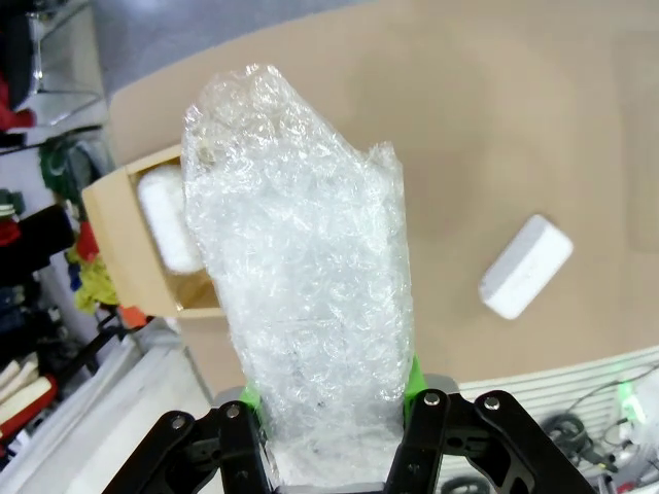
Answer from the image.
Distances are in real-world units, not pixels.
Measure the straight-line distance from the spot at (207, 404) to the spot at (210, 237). They're about 210.2 cm apart.
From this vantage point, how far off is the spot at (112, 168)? Estimated at 152.2 cm.
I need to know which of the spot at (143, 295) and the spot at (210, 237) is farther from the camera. My answer is the spot at (143, 295).
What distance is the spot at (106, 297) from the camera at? That's 153.8 cm.
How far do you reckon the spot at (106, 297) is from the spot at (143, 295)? 123.8 cm
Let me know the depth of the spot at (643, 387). That's 63.1 cm.
